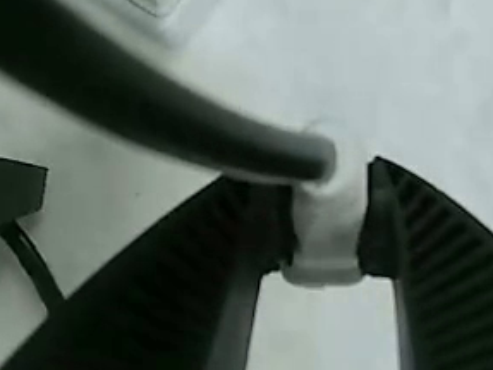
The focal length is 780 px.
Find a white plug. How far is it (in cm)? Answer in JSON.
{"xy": [318, 234], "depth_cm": 12.2}
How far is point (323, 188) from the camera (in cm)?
12.0
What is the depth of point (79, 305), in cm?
9.5
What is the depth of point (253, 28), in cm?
23.0
